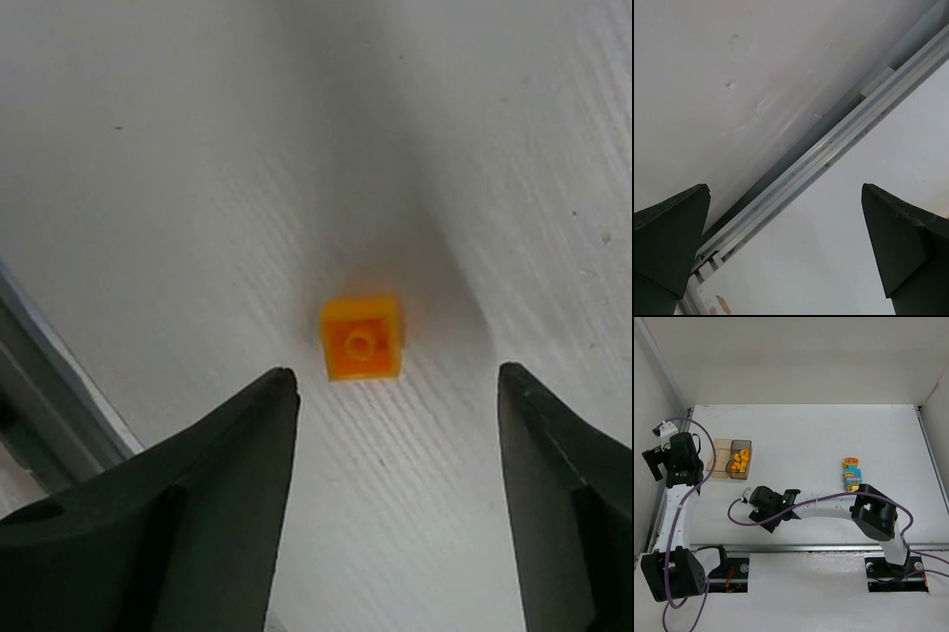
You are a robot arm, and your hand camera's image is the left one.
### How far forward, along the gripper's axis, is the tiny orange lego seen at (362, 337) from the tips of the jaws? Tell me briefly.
About 0.006m, forward only.

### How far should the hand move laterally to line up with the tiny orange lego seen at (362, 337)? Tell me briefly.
Just about 0.007m left.

